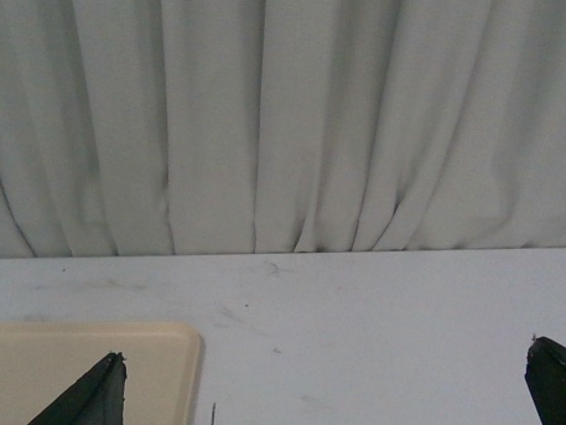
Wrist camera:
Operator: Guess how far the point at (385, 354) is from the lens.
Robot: About 18.7 in
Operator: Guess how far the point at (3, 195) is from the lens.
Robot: About 22.0 in
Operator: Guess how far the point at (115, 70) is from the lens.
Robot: About 18.7 in
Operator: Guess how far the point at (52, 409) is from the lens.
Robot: About 3.0 in
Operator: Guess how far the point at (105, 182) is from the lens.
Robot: About 21.4 in
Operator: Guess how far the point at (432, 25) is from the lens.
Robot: About 18.8 in
